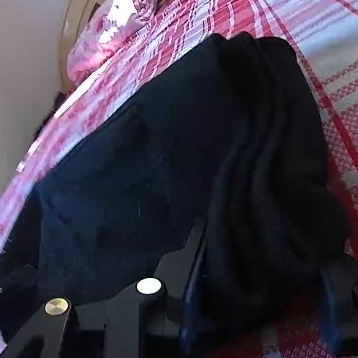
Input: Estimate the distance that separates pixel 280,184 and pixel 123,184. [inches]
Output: 3.8
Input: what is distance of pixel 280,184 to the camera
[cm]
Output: 11.2
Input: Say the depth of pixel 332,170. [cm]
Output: 12.6
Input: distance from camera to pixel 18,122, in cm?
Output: 223.6
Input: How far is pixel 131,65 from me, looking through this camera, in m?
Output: 0.808
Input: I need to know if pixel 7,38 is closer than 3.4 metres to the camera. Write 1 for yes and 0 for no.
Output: 1
